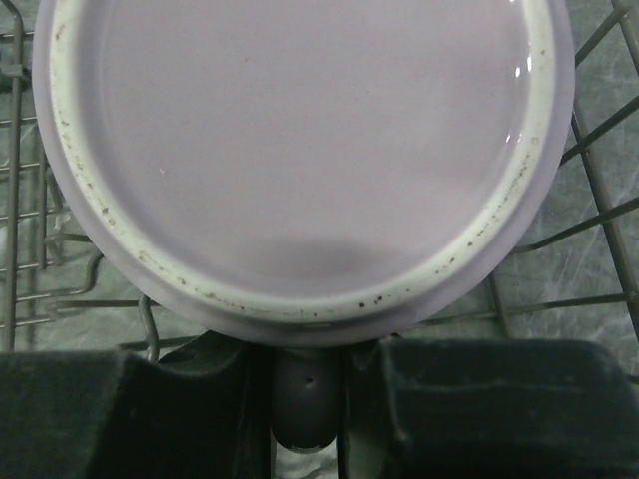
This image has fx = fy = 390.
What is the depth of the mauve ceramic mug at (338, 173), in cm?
7.3
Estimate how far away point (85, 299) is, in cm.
20.1
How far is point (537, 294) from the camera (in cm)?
19.2
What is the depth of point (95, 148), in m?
0.07
